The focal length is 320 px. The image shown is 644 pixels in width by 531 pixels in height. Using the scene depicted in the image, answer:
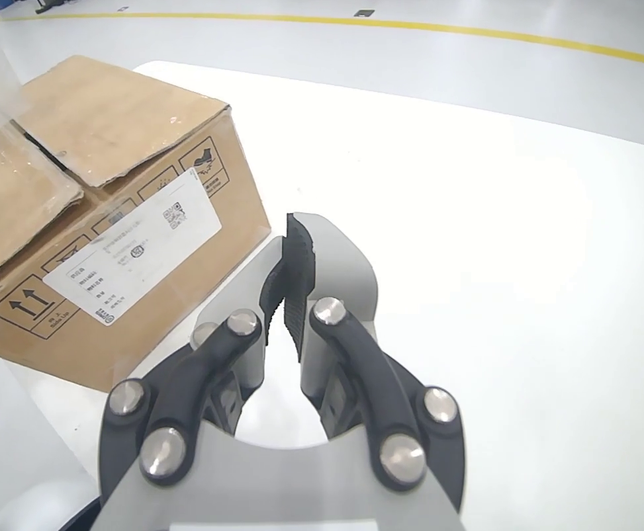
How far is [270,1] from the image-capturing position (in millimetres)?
2306

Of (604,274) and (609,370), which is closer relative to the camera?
(609,370)

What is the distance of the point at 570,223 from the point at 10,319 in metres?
0.485

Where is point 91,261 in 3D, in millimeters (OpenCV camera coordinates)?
(-163, -2, 204)

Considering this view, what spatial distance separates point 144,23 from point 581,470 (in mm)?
3642

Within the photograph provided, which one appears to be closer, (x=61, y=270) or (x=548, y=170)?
(x=61, y=270)

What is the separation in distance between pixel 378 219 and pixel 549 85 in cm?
162.2

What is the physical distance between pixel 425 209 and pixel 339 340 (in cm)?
30.9

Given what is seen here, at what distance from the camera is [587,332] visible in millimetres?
281

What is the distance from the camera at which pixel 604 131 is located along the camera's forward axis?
1230 millimetres

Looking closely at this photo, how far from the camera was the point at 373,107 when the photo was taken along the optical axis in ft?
1.533

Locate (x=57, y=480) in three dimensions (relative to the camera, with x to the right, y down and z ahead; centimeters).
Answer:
(-47.3, 39.1, 52.0)

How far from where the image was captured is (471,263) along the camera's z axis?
1.057ft

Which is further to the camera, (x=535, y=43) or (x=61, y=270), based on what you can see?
(x=535, y=43)

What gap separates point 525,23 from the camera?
173.6 centimetres

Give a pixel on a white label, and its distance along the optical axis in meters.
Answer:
(132,245), 0.224 meters

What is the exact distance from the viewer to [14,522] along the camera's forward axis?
46.0cm

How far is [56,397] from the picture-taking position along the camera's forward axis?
28.5 cm
